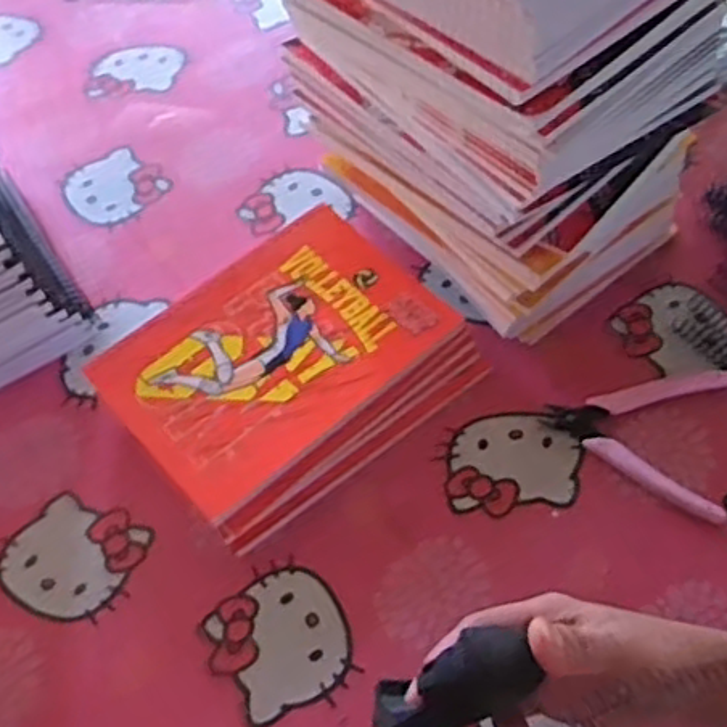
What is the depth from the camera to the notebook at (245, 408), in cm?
58.5
